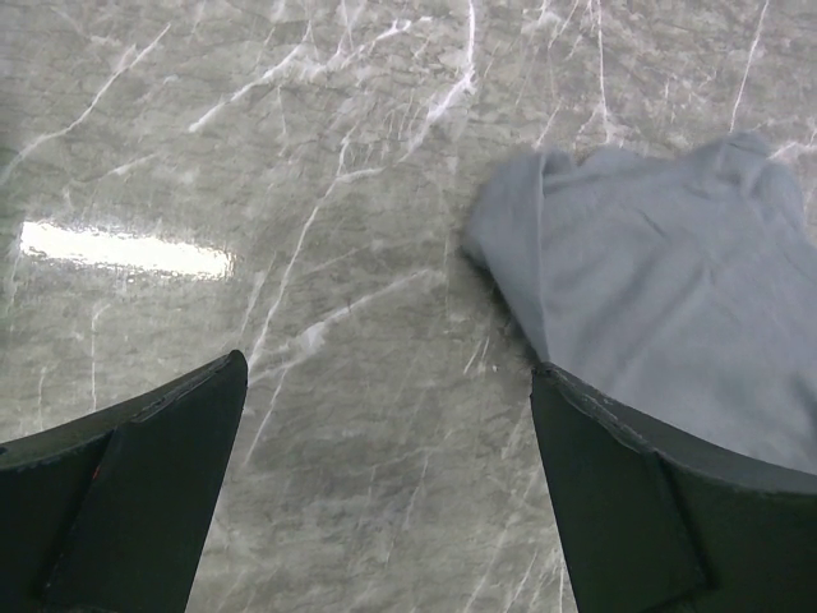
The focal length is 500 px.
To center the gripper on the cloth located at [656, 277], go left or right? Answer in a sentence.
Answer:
To line up with the cloth, the gripper must shift right.
